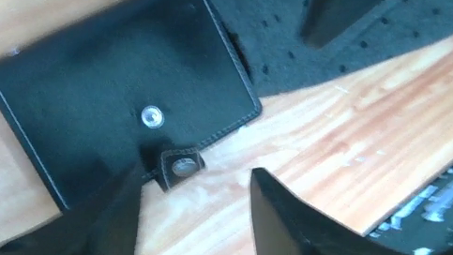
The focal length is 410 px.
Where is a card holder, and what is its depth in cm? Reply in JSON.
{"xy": [125, 92], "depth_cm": 17.5}
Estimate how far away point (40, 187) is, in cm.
18.3
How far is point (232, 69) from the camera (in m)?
0.194
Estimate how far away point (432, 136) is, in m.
0.276
